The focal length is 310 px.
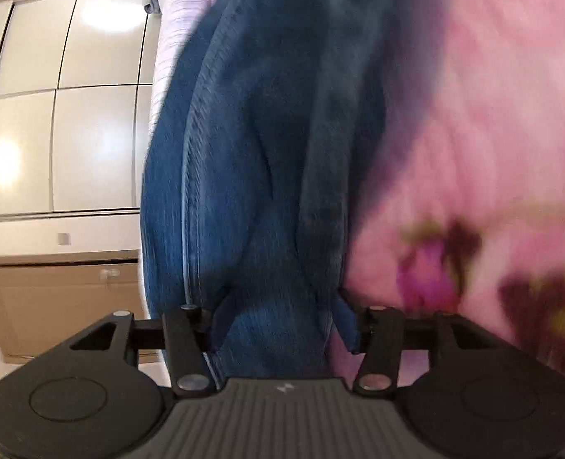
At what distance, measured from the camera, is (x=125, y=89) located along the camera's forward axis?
6.202 ft

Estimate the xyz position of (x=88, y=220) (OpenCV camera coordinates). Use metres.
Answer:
(-1.406, -0.055, 1.949)

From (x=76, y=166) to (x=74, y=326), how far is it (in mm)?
1194

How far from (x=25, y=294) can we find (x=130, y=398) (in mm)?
2610

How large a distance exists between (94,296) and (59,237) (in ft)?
1.655

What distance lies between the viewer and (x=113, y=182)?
6.557 ft

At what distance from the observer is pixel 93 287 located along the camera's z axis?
6.468ft

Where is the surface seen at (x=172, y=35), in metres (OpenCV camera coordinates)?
(-0.269, -0.467, 0.615)

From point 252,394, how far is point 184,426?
1.7cm

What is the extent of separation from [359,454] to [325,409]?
0.014 m

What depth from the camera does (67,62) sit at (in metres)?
1.637

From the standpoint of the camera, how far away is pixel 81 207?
1.930m

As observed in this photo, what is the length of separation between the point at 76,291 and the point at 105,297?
0.239 meters

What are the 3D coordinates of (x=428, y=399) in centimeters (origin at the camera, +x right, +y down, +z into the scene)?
(3.0, 3.5, 5.3)

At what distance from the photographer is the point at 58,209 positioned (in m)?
1.856

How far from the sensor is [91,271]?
6.452 feet

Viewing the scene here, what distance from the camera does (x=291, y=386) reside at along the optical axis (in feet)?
0.207

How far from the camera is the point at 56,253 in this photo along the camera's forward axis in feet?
6.159
